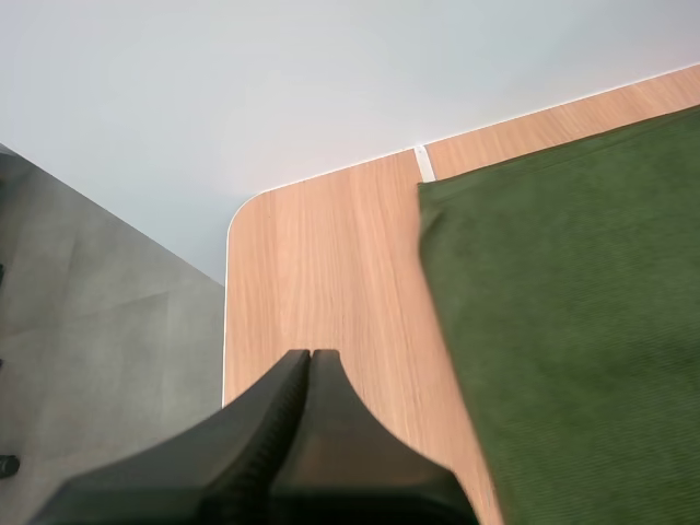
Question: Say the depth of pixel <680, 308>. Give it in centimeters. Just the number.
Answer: 29.5

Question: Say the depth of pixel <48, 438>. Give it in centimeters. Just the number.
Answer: 129.9

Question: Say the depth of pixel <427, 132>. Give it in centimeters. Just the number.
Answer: 42.0

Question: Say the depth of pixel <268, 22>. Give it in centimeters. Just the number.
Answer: 30.3

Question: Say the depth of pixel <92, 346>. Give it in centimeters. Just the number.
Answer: 142.1

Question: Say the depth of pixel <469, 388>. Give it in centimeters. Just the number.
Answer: 31.4

